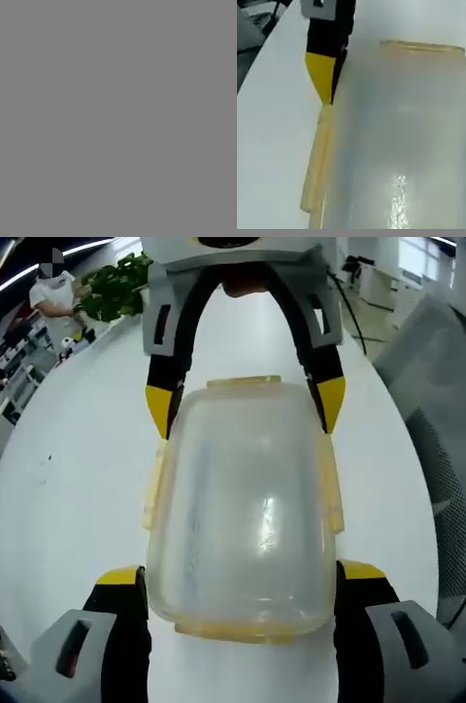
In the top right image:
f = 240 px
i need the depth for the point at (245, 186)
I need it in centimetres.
around 19.9 centimetres

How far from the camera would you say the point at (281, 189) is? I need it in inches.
around 7.6 inches

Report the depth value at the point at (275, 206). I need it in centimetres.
around 18.6 centimetres

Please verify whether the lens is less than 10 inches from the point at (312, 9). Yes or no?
yes

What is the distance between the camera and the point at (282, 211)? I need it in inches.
around 7.2 inches

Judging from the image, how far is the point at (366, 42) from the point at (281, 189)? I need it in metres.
around 0.189 metres

